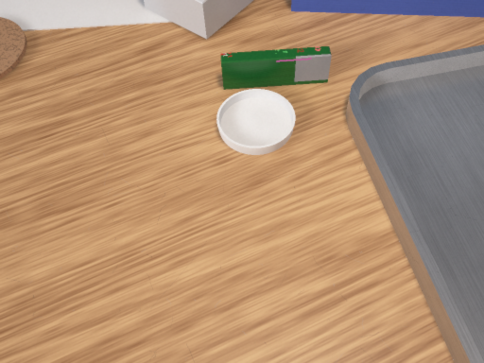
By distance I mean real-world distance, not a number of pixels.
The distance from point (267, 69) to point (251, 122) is 0.04 meters.
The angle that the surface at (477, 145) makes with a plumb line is 90 deg.
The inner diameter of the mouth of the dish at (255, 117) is 0.05 meters.
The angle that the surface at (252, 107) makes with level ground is 0 deg.
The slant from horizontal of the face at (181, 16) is 90 deg.
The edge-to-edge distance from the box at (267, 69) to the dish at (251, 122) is 0.01 meters.
